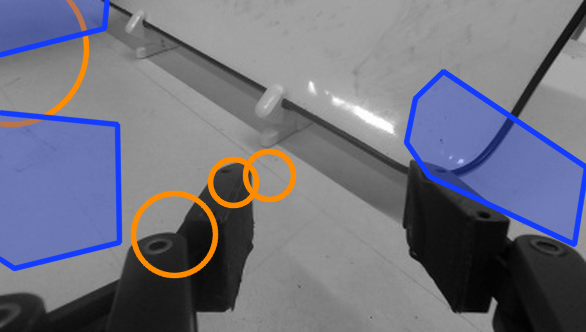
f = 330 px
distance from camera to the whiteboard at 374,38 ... 0.18 m
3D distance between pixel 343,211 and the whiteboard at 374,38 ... 0.10 m
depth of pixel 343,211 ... 0.18 m
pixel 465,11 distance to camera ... 0.16 m
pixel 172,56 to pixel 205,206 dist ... 0.27 m
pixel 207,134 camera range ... 0.23 m
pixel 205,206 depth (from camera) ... 0.08 m
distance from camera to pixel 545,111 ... 0.24 m
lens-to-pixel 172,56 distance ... 0.30 m
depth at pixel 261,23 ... 0.22 m
